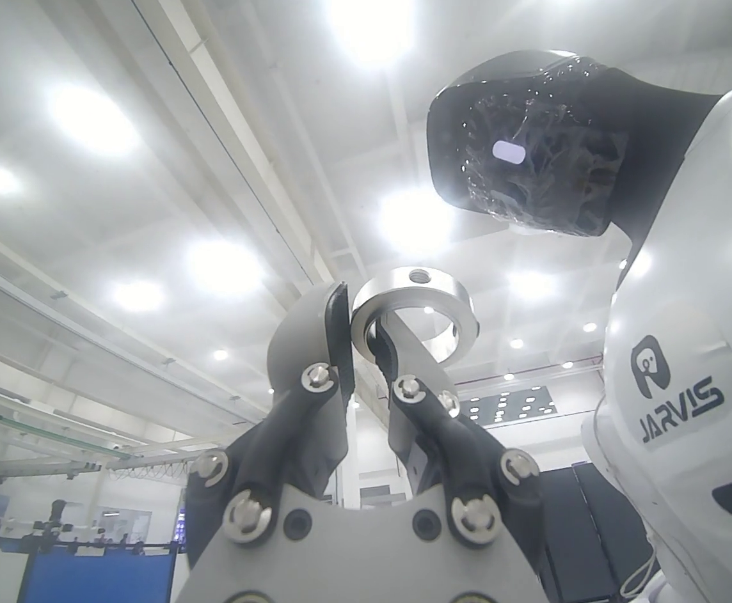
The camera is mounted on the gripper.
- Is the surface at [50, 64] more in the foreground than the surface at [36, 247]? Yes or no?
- Yes
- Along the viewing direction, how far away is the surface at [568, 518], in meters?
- Approx. 3.62 m
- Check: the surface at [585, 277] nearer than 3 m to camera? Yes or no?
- No
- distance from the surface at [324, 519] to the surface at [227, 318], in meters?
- Approx. 4.97 m
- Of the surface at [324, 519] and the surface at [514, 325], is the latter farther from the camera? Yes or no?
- Yes
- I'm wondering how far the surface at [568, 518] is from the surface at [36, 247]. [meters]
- Approx. 7.19 m
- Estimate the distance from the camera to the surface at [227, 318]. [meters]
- Approx. 4.57 m
